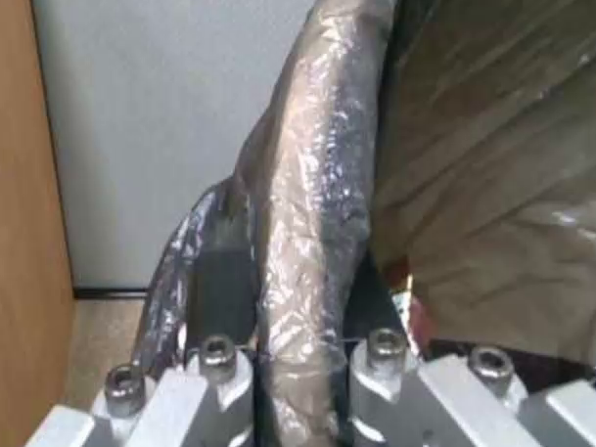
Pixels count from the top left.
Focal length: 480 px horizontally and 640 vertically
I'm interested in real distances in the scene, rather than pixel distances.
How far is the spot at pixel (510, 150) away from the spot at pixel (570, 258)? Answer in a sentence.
The real-world distance between the spot at pixel (510, 150) and the spot at pixel (570, 258) is approximately 5.1 cm.
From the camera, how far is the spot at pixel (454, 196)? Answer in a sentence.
The distance from the camera to the spot at pixel (454, 196) is 23.7 cm.
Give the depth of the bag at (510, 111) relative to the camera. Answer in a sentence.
In camera coordinates, the bag at (510, 111) has a depth of 21.6 cm.
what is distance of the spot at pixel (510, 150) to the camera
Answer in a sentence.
From the lens, the spot at pixel (510, 150) is about 22.6 cm away.
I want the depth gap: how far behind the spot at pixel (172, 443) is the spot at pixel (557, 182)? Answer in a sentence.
Behind the spot at pixel (172, 443), at a greater camera distance, sits the spot at pixel (557, 182), by 15.6 cm.
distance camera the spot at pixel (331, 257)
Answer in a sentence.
The spot at pixel (331, 257) appears at a camera distance of 11.0 cm.
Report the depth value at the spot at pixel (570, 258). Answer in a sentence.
The spot at pixel (570, 258) lies at roughly 24.0 cm from the camera.
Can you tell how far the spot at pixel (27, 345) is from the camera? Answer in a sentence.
In this image, the depth of the spot at pixel (27, 345) is roughly 45.8 cm.
